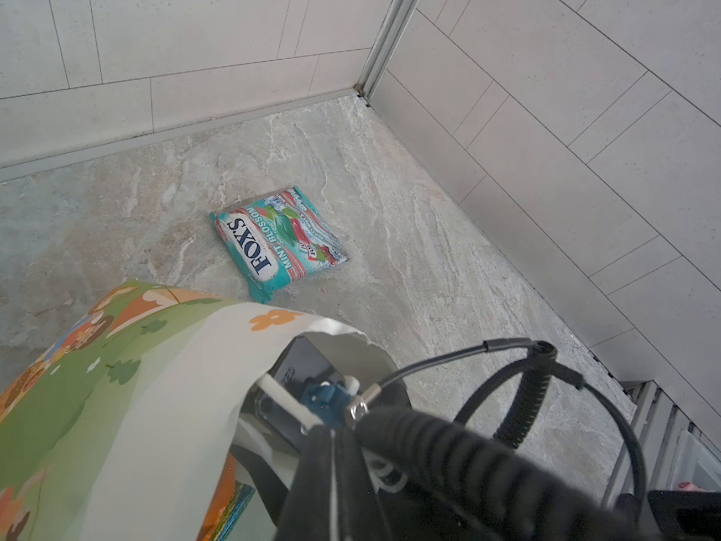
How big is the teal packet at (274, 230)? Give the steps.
True size ≈ 12.2 cm
Edges: (257, 197), (300, 278)
Apparent size = √((300 − 257)² + (278 − 197)²) = 92 px
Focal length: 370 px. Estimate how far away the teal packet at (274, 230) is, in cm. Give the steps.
Depth = focal length × true size ÷ apparent size = 370 × 12.2 ÷ 92 = 49.1 cm
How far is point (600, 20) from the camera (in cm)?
51.9
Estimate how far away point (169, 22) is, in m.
0.468
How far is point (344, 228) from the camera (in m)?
0.568
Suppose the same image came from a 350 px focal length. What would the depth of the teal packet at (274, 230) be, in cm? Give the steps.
Depth = focal length × true size ÷ apparent size = 350 × 12.2 ÷ 92 = 46.4 cm
